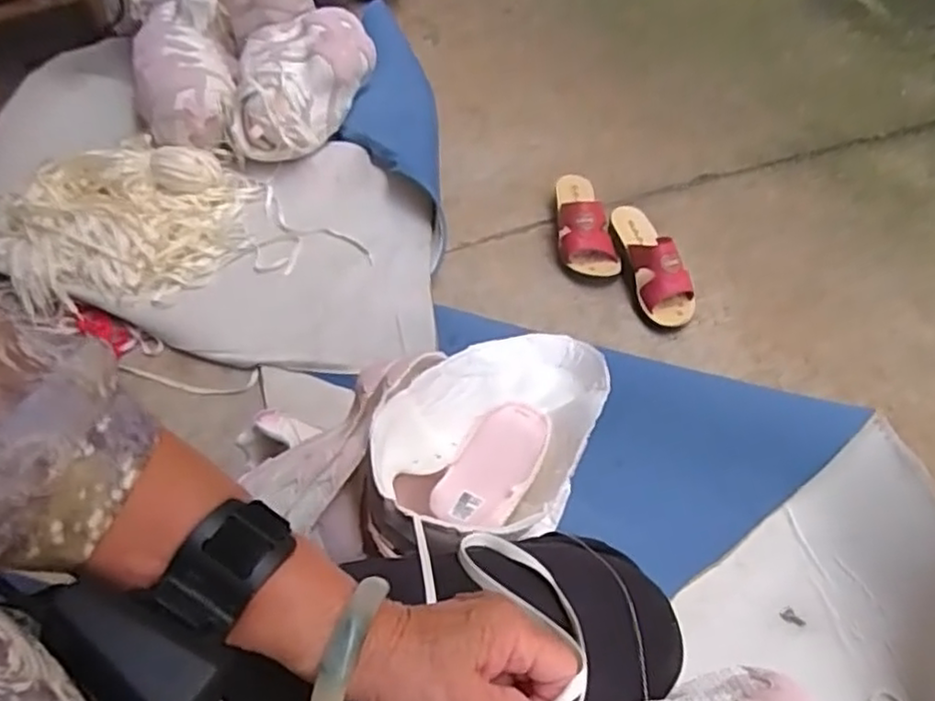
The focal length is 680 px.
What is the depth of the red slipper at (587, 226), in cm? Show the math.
Edge pixels: (565, 175), (596, 278)
True span parallel to the image plane ≈ 17.4 cm
Span in the image = √((596 - 565)² + (278 - 175)²) = 108 px
Depth = focal length · true span / span in the image = 680 · 17.4 / 108 = 109.6 cm
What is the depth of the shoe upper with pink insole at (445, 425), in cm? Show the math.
Edge pixels: (370, 425), (595, 425)
True span parallel to the image plane ≈ 19.0 cm
Span in the image = 595 - 370 = 225 px
Depth = focal length · true span / span in the image = 680 · 19.0 / 225 = 57.4 cm
